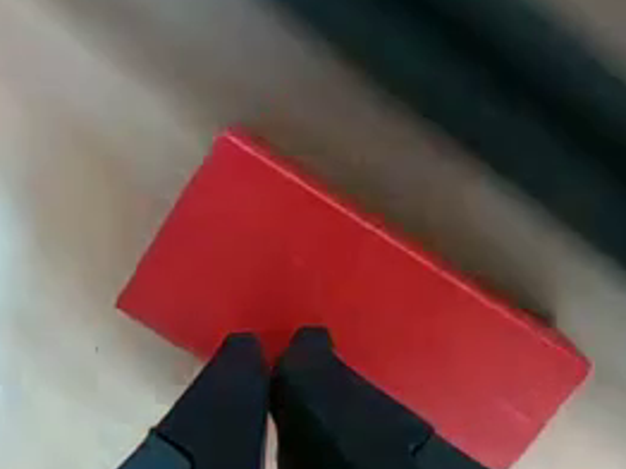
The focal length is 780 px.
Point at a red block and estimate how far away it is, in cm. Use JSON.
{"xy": [268, 262], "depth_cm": 11.0}
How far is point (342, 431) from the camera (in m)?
0.075
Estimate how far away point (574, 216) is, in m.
0.115
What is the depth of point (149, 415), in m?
0.131
